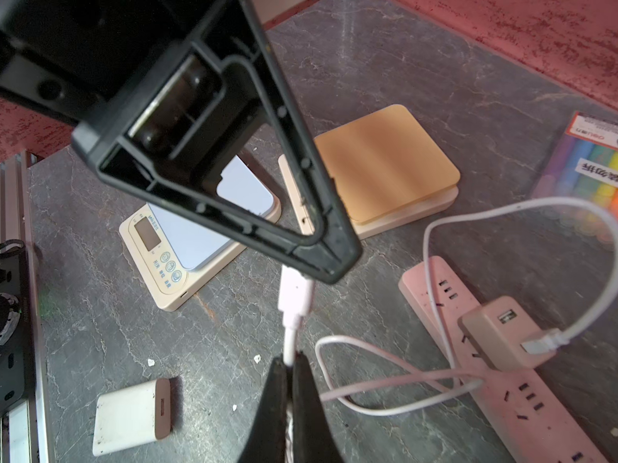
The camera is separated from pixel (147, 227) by 0.307 meters.
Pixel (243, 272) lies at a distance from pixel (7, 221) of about 0.403 meters.
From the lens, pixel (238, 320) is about 0.274 meters away.
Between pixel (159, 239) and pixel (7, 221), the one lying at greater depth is pixel (7, 221).
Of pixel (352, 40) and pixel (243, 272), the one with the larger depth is pixel (352, 40).
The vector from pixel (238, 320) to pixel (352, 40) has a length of 0.466 meters.
